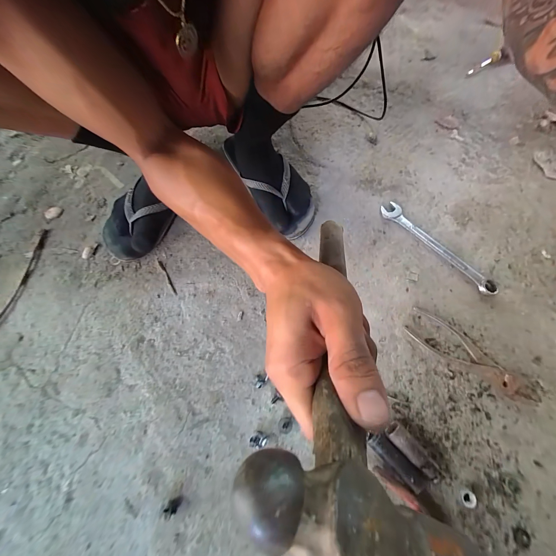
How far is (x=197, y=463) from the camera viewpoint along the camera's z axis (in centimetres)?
32.8

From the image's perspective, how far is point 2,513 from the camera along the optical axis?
308 millimetres

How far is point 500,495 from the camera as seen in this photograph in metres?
0.315

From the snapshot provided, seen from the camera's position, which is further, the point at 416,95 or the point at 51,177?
the point at 416,95

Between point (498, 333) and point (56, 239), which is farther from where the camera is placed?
point (56, 239)

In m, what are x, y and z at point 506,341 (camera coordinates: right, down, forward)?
(0.354, 0.099, 0.381)

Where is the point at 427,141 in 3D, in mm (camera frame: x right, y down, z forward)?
(325, -299, 536)

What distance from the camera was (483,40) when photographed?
0.686 metres

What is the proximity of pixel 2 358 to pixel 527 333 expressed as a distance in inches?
31.80

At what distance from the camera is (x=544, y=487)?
31.7 centimetres

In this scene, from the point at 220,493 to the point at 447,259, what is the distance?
49.4 cm

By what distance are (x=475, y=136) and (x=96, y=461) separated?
0.907 metres

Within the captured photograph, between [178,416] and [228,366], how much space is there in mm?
93

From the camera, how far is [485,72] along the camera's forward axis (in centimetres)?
62.3

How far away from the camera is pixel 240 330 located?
394 mm

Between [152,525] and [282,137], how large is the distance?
68.3cm

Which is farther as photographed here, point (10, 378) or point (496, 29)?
point (496, 29)

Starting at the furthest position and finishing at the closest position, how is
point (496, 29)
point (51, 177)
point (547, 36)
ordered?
point (496, 29), point (51, 177), point (547, 36)

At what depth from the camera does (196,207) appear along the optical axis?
0.242 metres

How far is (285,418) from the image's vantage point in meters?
0.342

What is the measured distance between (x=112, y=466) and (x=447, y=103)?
0.952 meters

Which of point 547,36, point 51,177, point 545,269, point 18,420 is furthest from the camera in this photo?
point 51,177

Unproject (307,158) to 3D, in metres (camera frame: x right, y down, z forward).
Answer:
(0.062, -0.254, 0.522)
